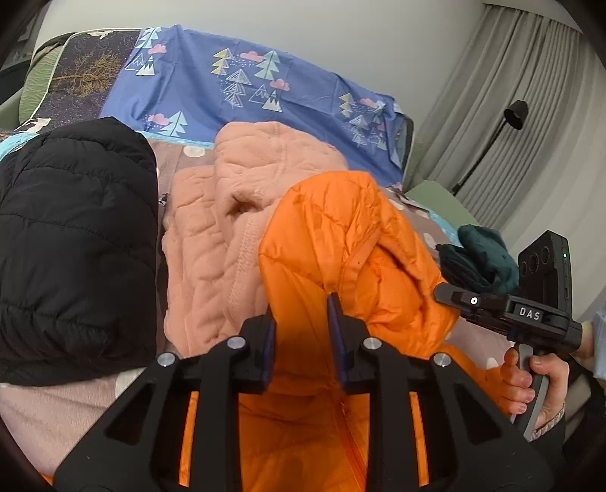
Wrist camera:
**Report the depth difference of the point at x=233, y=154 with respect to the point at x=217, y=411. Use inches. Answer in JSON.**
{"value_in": 6.0}

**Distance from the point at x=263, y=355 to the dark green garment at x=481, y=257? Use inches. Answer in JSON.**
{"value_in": 20.9}

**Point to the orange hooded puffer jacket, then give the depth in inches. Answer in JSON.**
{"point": [341, 242], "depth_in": 5.0}

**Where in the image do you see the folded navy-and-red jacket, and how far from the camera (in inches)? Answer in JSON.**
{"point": null, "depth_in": null}

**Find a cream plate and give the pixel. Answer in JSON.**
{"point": null}

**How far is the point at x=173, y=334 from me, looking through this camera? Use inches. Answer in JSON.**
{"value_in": 5.7}

